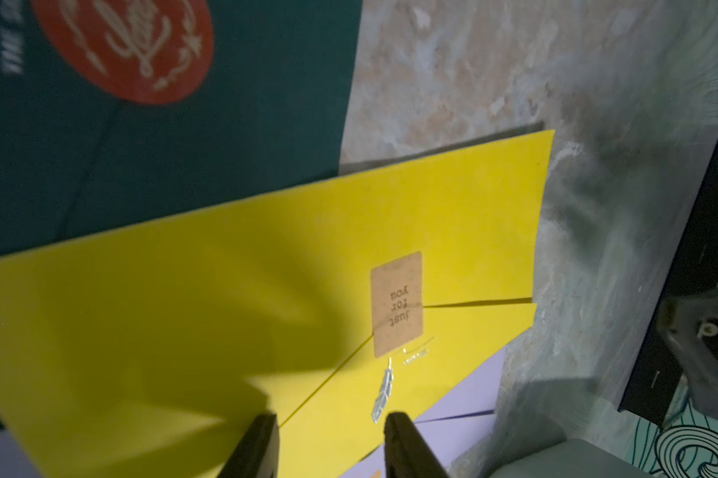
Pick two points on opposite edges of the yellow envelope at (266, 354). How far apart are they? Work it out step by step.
Real span ≈ 23.0 cm
Edge pixels: (0, 417), (531, 293)
Span in the image = √((531 − 0)² + (417 − 293)²) = 545 px
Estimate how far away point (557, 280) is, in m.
0.200
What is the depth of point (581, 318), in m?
0.245
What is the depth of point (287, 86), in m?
0.078
